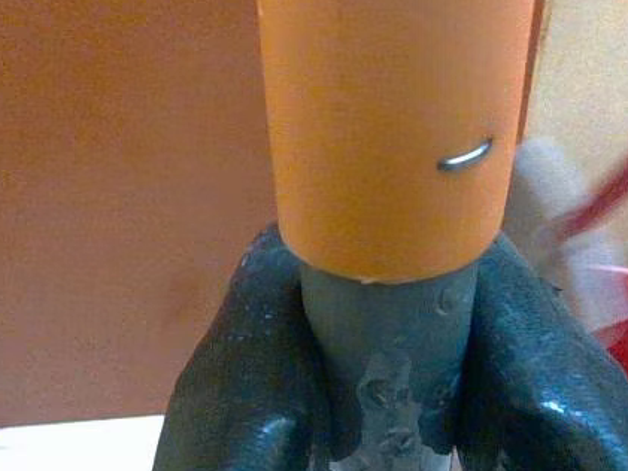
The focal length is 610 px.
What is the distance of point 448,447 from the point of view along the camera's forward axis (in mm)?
79

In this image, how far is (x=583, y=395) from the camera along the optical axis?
5.9 centimetres

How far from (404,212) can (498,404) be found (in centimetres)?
2.3

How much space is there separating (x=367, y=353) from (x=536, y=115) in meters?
0.67

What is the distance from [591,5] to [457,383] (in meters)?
0.63

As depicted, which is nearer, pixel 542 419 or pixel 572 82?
pixel 542 419

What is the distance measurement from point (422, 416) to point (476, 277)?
0.70 inches

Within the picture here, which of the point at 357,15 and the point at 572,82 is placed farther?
the point at 572,82

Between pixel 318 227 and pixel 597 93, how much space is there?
68.5 centimetres

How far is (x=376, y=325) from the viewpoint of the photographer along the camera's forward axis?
0.208ft

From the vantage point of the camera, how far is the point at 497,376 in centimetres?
6.3

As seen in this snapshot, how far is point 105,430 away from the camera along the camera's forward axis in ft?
3.09

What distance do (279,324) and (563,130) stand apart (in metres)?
0.69

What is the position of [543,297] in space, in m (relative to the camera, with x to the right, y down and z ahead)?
(0.026, 0.007, 0.068)

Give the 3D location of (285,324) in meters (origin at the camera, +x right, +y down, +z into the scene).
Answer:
(-0.003, 0.010, 0.067)

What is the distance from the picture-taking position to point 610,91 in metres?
0.65

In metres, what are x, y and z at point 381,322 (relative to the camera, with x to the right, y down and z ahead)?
(0.007, 0.009, 0.063)

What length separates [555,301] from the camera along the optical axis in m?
0.07

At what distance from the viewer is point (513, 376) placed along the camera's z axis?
0.06m

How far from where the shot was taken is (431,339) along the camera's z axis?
0.215ft
